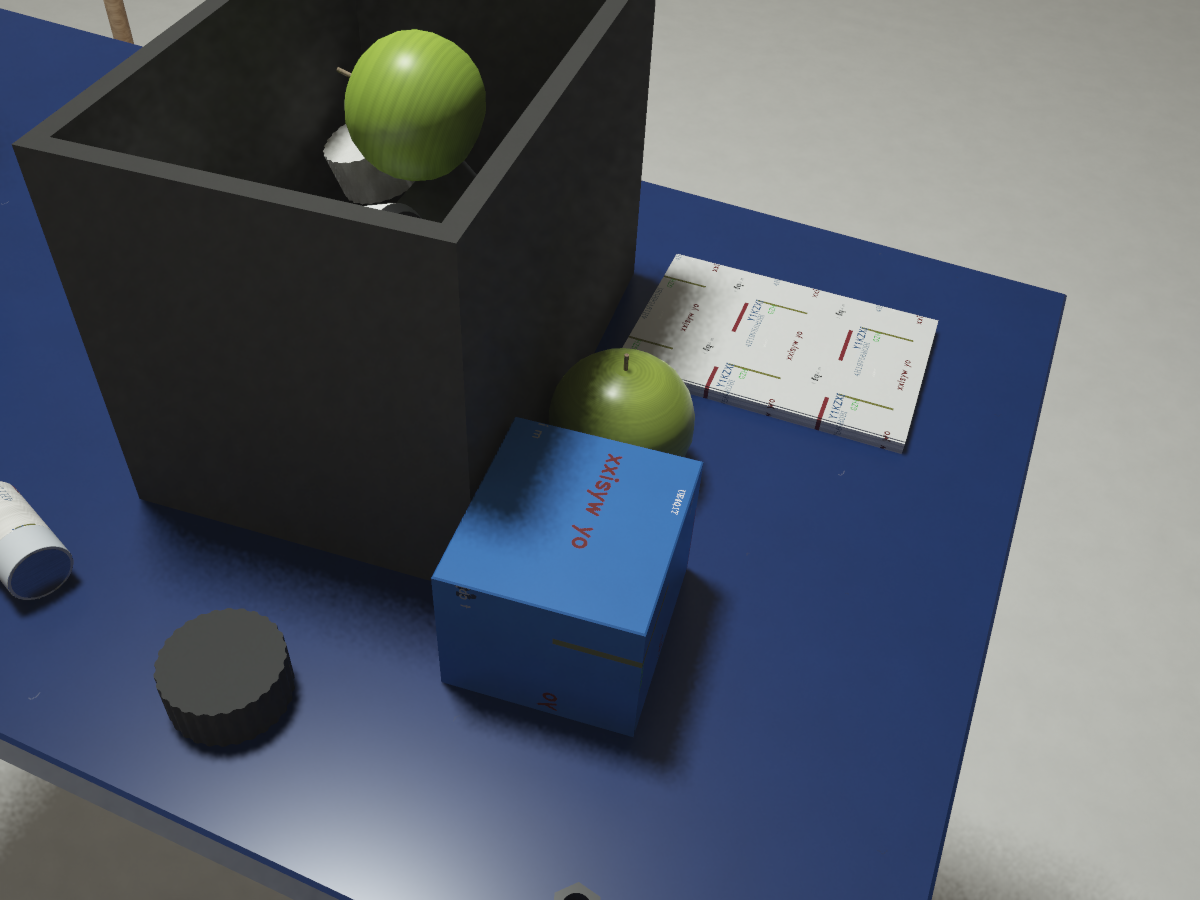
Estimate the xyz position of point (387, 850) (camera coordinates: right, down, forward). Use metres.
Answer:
(-0.093, 0.174, 0.494)

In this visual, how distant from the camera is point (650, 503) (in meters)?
0.53

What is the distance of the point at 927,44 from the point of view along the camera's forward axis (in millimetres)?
3096

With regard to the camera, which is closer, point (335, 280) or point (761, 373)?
point (335, 280)

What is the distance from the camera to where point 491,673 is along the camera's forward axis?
1.758 ft

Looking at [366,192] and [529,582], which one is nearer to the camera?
[529,582]

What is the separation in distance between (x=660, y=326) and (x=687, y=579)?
20.3 centimetres

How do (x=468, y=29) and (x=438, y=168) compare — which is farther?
(x=468, y=29)

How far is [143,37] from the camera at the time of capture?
9.598 ft

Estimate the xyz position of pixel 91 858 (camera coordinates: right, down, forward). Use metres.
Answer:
(-0.627, 0.503, 1.398)

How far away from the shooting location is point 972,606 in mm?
603

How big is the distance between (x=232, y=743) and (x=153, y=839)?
103.4 centimetres

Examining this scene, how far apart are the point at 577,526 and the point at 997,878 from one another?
3.805 feet

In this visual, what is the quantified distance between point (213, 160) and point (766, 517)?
14.07 inches

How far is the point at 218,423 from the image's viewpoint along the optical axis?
1.844ft

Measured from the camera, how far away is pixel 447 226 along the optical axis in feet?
1.47

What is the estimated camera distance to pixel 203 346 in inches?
20.70

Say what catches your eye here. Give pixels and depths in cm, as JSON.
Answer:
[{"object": "cap", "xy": [225, 676], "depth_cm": 52.1}]
